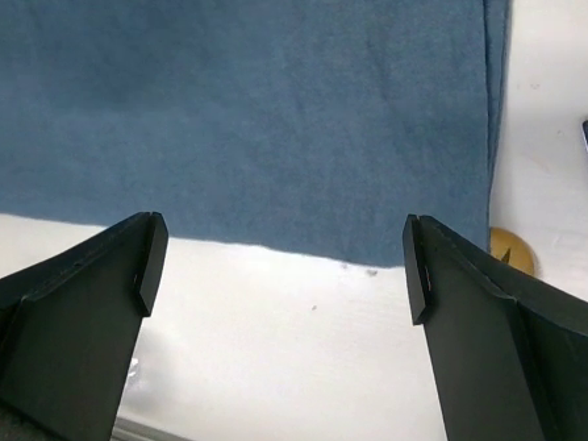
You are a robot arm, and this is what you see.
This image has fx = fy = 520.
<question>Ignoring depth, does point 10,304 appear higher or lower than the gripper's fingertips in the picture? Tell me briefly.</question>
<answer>In the picture, point 10,304 appears lower than the gripper's fingertips.</answer>
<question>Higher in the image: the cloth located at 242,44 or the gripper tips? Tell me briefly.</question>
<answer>The cloth located at 242,44 is higher in the image.</answer>
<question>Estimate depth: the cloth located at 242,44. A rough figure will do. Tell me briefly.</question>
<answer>28 cm.</answer>
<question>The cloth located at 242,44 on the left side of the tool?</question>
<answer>yep</answer>
